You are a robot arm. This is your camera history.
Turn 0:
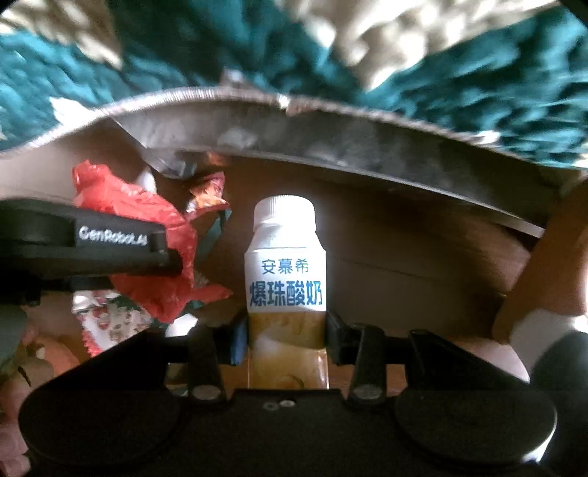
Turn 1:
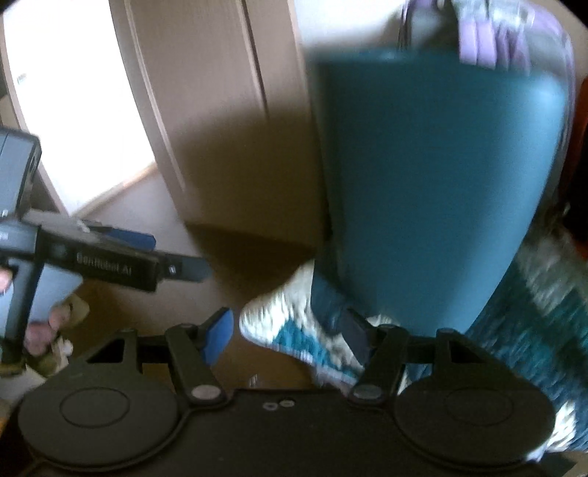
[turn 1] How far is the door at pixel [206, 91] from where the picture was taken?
74.1 centimeters.
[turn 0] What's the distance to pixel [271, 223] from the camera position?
13.9 centimeters.
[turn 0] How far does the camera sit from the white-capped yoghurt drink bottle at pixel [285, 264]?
12.6 centimeters.
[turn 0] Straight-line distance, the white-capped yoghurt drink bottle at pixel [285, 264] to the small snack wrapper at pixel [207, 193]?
22.7 centimeters.
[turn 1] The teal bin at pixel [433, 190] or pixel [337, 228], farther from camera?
Pixel [337, 228].
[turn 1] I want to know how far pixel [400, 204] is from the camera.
19.4 centimeters.
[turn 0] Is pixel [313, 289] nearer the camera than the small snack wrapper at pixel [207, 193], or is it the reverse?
Pixel [313, 289].
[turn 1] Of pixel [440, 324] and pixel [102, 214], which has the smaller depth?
Pixel [440, 324].
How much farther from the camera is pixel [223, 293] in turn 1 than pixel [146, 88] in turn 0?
78.7 centimeters.
